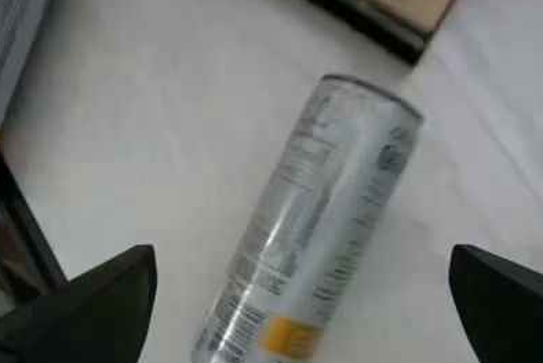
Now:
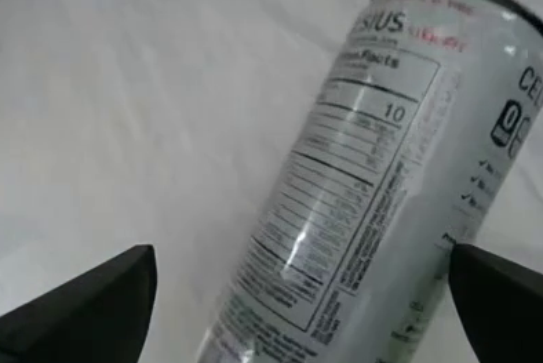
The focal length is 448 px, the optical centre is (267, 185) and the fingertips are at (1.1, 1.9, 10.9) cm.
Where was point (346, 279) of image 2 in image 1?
[300, 242]
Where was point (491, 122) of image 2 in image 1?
[376, 157]
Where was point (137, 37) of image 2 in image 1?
[177, 97]
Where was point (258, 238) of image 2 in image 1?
[254, 223]
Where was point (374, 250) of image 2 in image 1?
[315, 226]
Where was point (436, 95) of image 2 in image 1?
[347, 143]
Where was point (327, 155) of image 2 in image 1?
[291, 175]
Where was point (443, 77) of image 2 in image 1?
[350, 133]
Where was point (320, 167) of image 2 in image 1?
[287, 183]
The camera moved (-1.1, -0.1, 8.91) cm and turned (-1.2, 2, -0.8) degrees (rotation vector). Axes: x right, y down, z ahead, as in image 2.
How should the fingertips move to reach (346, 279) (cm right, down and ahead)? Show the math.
In image 1: (300, 242)
Lens distortion: small
Corrected for the turn = (300, 242) rotated by (1.2, -2, 0.8) degrees = (284, 233)
Parallax in x = 284 − 346 = -62 px
Pixels from centre = 284 − 267 = 17 px
Depth = (focal length × move right − pixels from centre × move ahead) ÷ parallax = (448 × (-1.1) − 17 × 8.91) ÷ (-62) = (-492.8 − 151.47) ÷ (-62) = -644.27 ÷ (-62) = 10.4 cm
Right of the camera = (x − centre x) × depth ÷ focal length = (346 − 267) × 10.4 ÷ 448 = 1.8 cm
Down from the camera = (y − centre y) × depth ÷ focal length = (279 − 185) × 10.4 ÷ 448 = 2.2 cm
Offset = (right, down, depth) − fingertips = (1.8, 2.2, 10.4) − (1.1, 1.9, 10.9) = (0.7, 0.3, -0.5) cm
Is that point where the fingertips would close? yes
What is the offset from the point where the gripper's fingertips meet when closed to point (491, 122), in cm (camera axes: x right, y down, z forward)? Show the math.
In image 1: (376, 157)
Lens distortion: small
Corrected for the turn = (376, 157) rotated by (1.2, -2, 0.8) degrees = (360, 149)
Parallax in x = 360 − 491 = -131 px
Pixels from centre = 360 − 267 = 93 px
Depth = (focal length × move right − pixels from centre × move ahead) ÷ parallax = (448 × (-1.1) − 93 × 8.91) ÷ (-131) = (-492.8 − 828.63) ÷ (-131) = -1321.43 ÷ (-131) = 10.1 cm
Right of the camera = (x − centre x) × depth ÷ focal length = (491 − 267) × 10.1 ÷ 448 = 5.0 cm
Down from the camera = (y − centre y) × depth ÷ focal length = (122 − 185) × 10.1 ÷ 448 = -1.4 cm
Offset = (right, down, depth) − fingertips = (5.0, -1.4, 10.1) − (1.1, 1.9, 10.9) = (3.9, -3.3, -0.8) cm
Is that point where the fingertips would close? no
